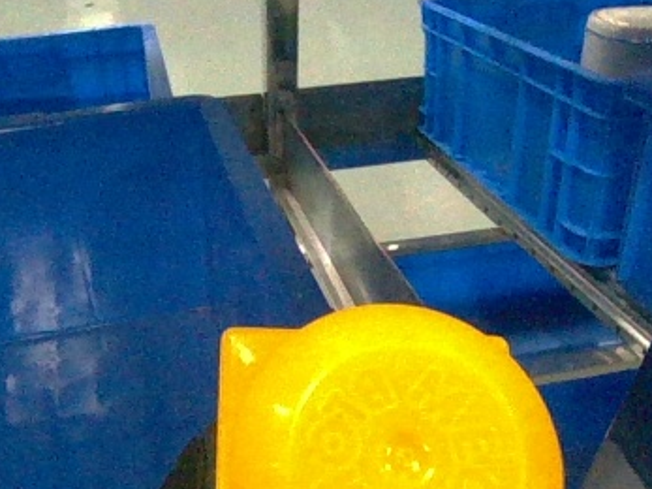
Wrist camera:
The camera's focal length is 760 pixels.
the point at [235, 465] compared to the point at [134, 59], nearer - The point at [235, 465]
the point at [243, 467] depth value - 0.067 meters
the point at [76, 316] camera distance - 0.553 meters
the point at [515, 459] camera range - 0.065 meters
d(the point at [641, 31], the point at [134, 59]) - 0.558 meters
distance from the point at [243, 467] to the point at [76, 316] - 0.519 meters
